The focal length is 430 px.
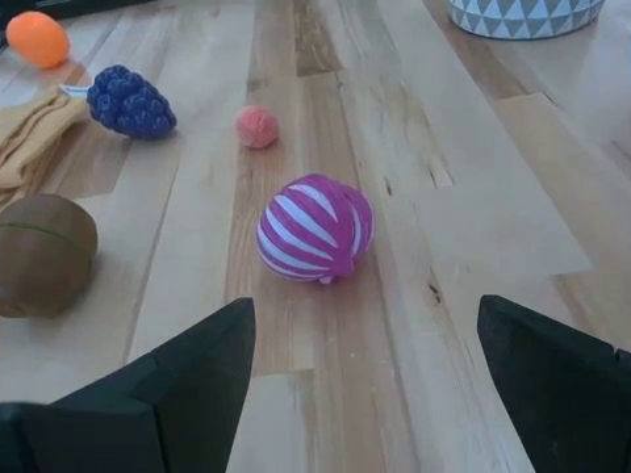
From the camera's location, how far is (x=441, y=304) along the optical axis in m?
0.19

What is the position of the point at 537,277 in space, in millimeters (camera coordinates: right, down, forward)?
(102, 19, 192)

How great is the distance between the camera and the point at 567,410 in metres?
0.07

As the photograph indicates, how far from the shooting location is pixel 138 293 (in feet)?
0.74

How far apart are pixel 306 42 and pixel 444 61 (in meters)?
0.14

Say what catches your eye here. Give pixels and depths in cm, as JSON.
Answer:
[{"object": "pink-and-white striped ball", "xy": [314, 229], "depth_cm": 18.0}, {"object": "brown kiwi", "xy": [30, 254], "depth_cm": 20.2}]

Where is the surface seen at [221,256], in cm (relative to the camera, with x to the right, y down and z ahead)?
(-5.1, 1.1, 23.5)

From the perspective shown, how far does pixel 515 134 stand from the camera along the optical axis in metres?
0.26

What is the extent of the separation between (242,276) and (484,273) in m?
0.12

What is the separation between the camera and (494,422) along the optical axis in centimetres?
15.4

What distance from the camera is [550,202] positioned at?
221 mm

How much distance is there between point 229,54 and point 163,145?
0.15 metres

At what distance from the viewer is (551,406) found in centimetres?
7.5

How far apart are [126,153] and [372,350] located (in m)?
0.24

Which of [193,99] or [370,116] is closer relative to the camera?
[370,116]

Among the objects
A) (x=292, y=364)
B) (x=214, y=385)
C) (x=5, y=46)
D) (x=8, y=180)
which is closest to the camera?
(x=214, y=385)

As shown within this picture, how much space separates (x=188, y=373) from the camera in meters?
0.07

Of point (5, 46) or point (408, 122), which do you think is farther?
point (5, 46)
